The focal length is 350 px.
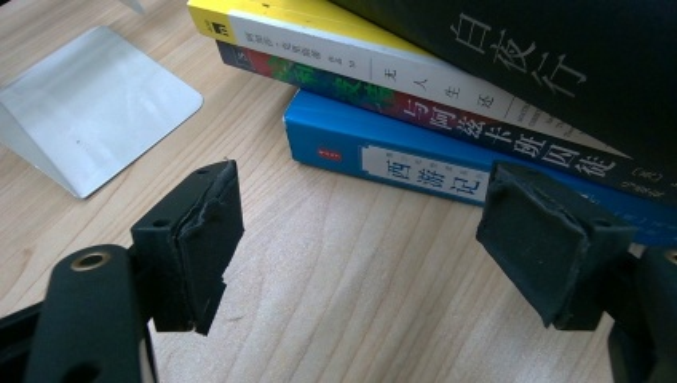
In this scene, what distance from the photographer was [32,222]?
17.4cm

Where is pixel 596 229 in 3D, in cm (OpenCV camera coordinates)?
(4.9, 0.7, 6.5)

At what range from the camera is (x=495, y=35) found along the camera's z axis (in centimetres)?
8.4

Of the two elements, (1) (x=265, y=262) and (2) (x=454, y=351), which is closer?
(2) (x=454, y=351)

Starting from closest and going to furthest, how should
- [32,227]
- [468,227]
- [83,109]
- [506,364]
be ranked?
[506,364], [468,227], [32,227], [83,109]

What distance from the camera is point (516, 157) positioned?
4.81 inches

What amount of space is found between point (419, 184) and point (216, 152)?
10.5cm

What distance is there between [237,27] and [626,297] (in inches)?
5.65

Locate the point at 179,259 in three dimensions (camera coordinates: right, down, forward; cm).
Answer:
(-3.2, 1.4, 7.0)

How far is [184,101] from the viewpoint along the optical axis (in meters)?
0.203

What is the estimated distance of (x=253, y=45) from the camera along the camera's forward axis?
13.7cm

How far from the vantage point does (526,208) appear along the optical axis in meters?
0.081

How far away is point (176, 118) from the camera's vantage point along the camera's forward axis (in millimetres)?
197

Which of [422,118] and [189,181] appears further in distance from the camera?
[422,118]

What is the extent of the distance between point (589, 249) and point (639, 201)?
69 mm

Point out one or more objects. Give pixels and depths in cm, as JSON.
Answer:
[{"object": "dark green-patterned book", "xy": [360, 91], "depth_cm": 13.5}, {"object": "blue book", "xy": [384, 160], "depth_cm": 14.3}, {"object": "yellow book", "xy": [320, 37], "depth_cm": 11.9}]

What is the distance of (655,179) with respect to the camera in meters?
0.103

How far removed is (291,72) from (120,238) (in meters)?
0.111
